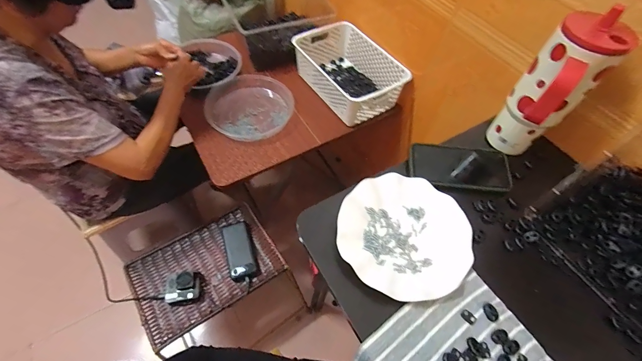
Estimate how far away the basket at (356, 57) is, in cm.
87.7
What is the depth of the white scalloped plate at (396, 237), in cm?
43.0
